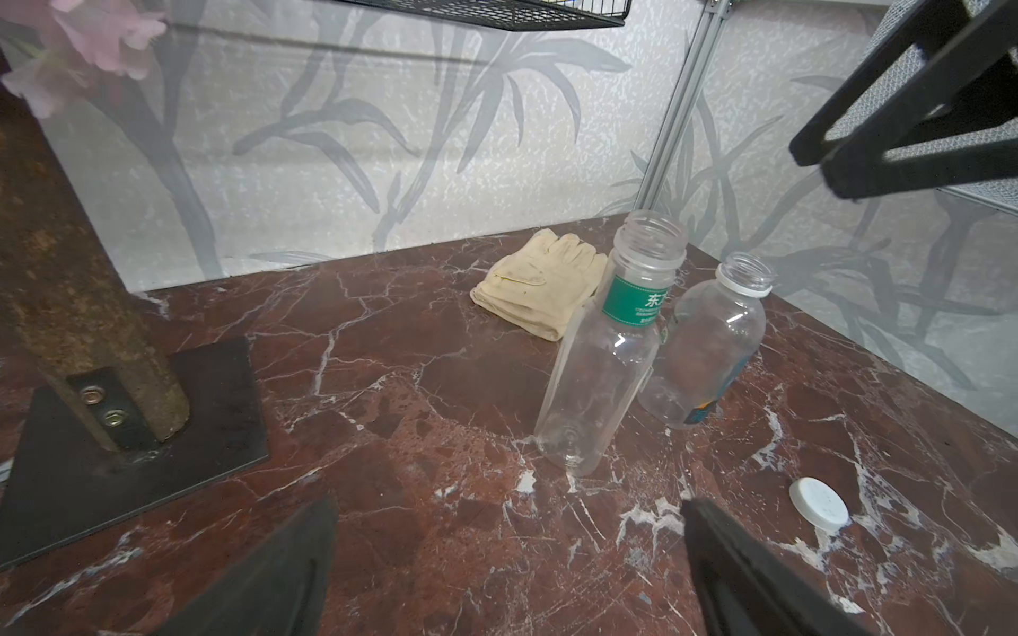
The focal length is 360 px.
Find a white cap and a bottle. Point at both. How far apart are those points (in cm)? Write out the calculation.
White cap: pixel (818, 502), depth ~ 31.0 cm
Bottle: pixel (610, 345), depth ~ 22.9 cm
Gap across the image ~ 24.4 cm
Depth gap = 31.0 - 22.9 = 8.1 cm
Total distance = sqrt(gap across the image**2 + depth gap**2) = sqrt(24.4**2 + 8.1**2) = 25.7 cm
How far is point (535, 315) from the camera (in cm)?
45.0
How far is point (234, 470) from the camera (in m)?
0.265
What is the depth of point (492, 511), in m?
0.274
